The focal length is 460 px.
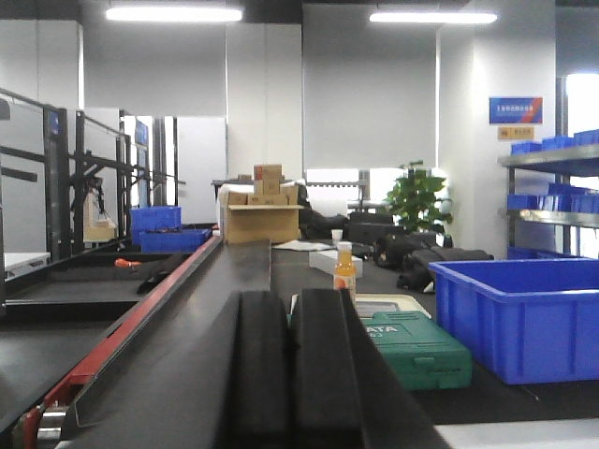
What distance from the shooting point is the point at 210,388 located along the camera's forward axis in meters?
0.081

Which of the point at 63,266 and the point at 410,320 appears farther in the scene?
the point at 63,266

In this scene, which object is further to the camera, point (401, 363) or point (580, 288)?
point (580, 288)

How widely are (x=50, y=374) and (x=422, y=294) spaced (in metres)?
1.129

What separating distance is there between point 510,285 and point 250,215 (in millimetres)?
1810

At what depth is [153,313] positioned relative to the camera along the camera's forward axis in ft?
3.930

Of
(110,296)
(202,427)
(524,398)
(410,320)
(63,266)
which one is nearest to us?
(202,427)

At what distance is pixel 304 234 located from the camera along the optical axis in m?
3.106

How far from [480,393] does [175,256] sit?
6.594 ft

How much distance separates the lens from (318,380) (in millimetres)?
85

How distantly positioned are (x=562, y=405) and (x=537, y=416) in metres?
0.056

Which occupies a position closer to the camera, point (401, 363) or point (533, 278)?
point (401, 363)

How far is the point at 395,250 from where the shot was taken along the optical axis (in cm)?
208.8

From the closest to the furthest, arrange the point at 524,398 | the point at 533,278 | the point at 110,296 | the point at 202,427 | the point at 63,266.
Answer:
the point at 202,427
the point at 524,398
the point at 533,278
the point at 110,296
the point at 63,266

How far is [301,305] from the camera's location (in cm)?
10.7

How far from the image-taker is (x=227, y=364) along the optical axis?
8.7 centimetres

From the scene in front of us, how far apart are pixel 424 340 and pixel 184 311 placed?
2.286 ft

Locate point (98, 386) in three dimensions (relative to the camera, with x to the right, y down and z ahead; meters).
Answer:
(-0.326, 0.315, 0.805)

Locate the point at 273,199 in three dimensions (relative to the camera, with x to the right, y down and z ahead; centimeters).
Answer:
(-8.9, -2.9, 287.3)

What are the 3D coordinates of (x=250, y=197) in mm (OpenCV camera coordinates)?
(-234, -40, 2860)

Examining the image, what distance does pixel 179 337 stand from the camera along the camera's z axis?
3.546ft

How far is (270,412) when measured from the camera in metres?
0.080

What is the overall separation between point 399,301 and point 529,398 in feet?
1.903
